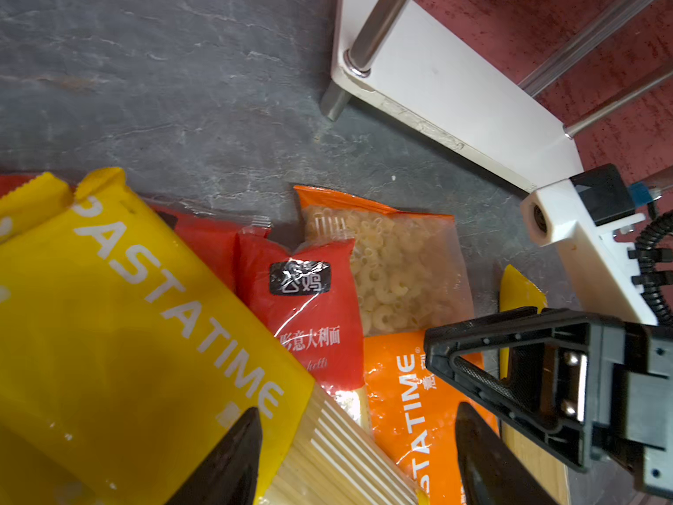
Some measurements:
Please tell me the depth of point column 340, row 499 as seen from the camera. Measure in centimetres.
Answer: Approx. 15.7 cm
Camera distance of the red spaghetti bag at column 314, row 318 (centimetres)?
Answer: Approx. 20.1 cm
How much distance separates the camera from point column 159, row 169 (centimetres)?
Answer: Approx. 23.9 cm
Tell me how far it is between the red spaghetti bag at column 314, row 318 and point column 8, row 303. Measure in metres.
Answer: Approx. 0.136 m
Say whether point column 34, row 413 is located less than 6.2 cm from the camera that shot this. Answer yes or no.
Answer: No
